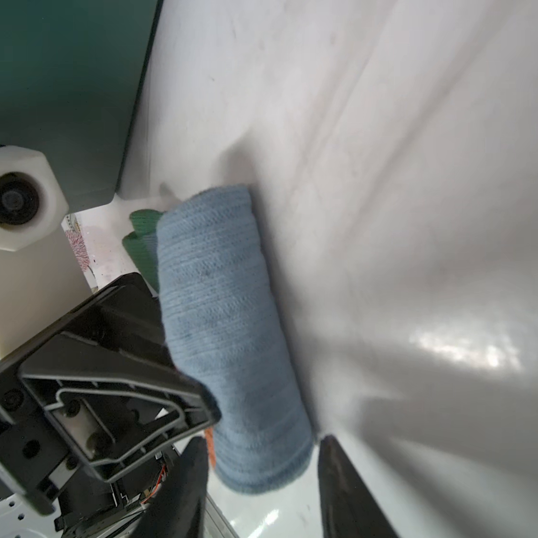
the green divided tray near [28, 72] left-right offset (centimeters) = 8.7 to the left
axial distance tip to the green divided tray near [28, 72] (centimeters) = 8.2
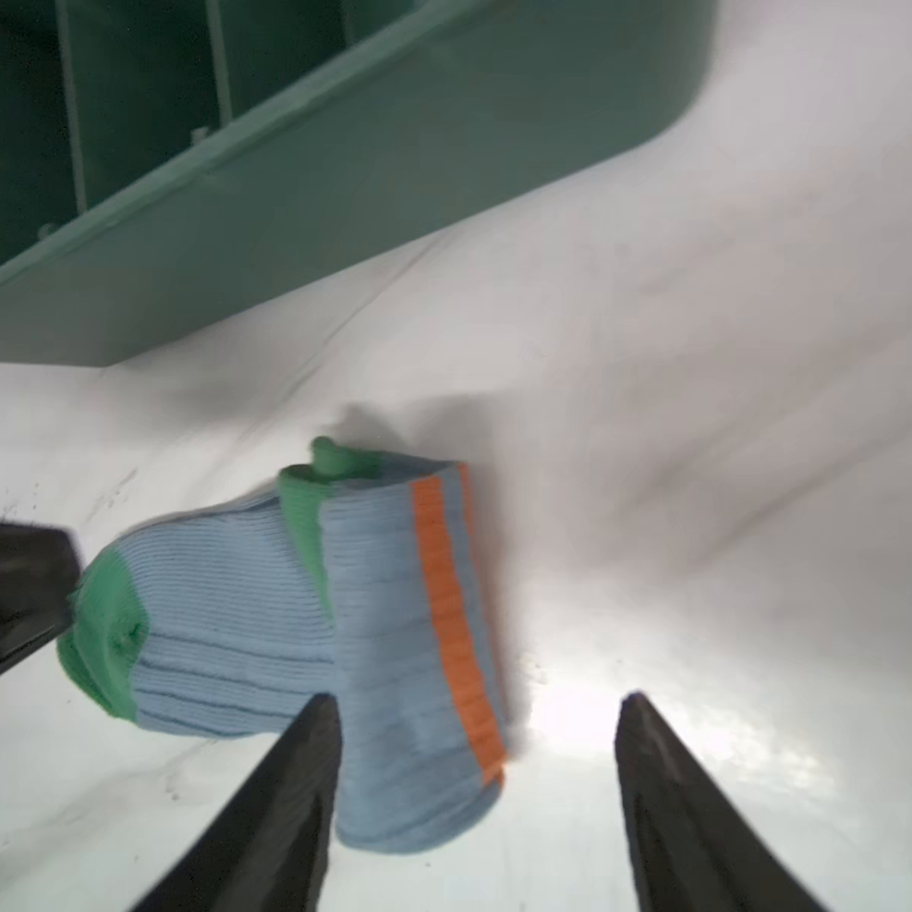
the green divided tray near [33, 254] left-right offset (centimeters) = 10.9 to the left
axial distance tip to the green divided tray near [33, 254] (centimeters) = 7.4
